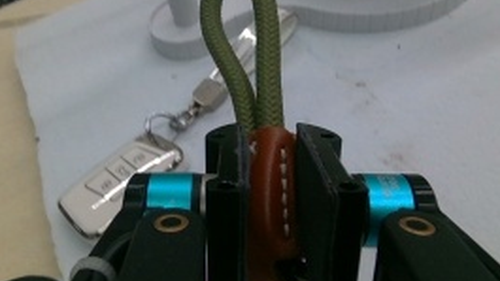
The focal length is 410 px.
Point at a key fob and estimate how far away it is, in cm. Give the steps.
Pixel: (89, 202)
Edge pixels: (72, 222), (165, 139)
Size in the image = √((165 - 72)² + (222 - 139)²) = 125 px
True size ≈ 6.4 cm
Depth = focal length · true size / size in the image = 410 · 6.4 / 125 = 21.0 cm
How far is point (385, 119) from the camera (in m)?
0.229
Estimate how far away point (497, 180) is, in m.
0.198
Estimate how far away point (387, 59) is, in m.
0.255
